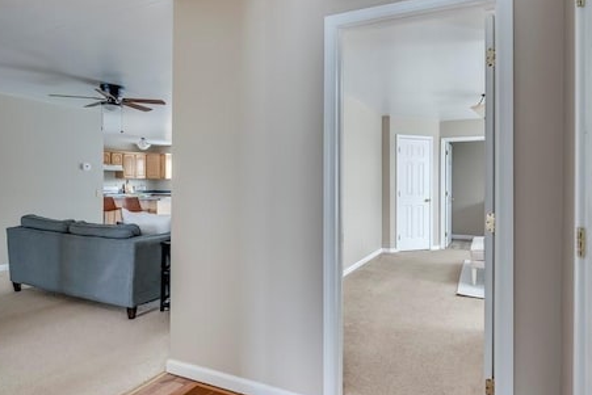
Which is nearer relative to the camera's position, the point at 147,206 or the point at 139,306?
the point at 139,306

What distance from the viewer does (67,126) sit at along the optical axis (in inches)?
241

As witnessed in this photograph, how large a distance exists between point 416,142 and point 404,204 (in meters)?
1.13

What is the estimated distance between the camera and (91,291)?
3877mm

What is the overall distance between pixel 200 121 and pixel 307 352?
1481 mm

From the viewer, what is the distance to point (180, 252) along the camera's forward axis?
253 centimetres

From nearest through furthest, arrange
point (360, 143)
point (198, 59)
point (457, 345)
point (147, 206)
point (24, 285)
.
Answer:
point (198, 59)
point (457, 345)
point (24, 285)
point (360, 143)
point (147, 206)

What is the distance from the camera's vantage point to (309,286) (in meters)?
2.10

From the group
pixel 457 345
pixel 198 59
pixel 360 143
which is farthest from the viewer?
pixel 360 143

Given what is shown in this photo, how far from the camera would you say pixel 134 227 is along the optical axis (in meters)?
3.78

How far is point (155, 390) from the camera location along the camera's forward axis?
240 cm

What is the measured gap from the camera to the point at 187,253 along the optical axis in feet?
8.21

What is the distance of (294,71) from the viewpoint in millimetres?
2087

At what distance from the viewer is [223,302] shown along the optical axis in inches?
93.5

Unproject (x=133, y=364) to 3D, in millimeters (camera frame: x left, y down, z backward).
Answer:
(1091, 1122, -2743)

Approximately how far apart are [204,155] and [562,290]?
1.96 m

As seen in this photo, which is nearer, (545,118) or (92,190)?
(545,118)

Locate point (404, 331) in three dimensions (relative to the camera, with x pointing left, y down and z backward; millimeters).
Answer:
(-903, 1097, -3196)

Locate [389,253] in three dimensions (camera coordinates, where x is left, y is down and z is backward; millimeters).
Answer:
(-1575, 939, -6476)

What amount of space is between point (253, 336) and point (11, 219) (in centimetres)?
495

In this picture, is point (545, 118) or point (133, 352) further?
point (133, 352)

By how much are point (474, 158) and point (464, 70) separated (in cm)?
482

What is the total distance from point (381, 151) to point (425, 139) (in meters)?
0.97
